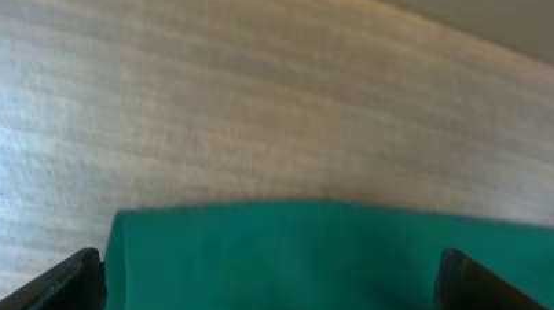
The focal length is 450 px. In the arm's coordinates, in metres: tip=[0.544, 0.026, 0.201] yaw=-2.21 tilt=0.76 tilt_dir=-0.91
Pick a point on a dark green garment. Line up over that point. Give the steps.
Dark green garment: at (385, 275)
Spot straight below the gripper: (190, 245)
Offset right in the image ≈ 0.138 m
Offset up in the image ≈ -0.020 m
Image right, in the arm's axes = (cos(yaw), sin(yaw)) = (cos(-2.21), sin(-2.21)) = (-0.597, -0.803)
Image up, in the arm's axes = (-sin(yaw), cos(yaw)) = (0.803, -0.597)
Move = offset right × image right + offset up × image up = 0.138 × (-0.597, -0.803) + (-0.020) × (0.803, -0.597) = (-0.098, -0.099) m
New position = tip + move = (0.544, 0.026) + (-0.098, -0.099) = (0.446, -0.073) m
Length of the move = √((-0.098)² + (-0.099)²) = 0.139 m
Lined up before moving (within 0.02 m)? 0.139 ≥ 0.02, so no
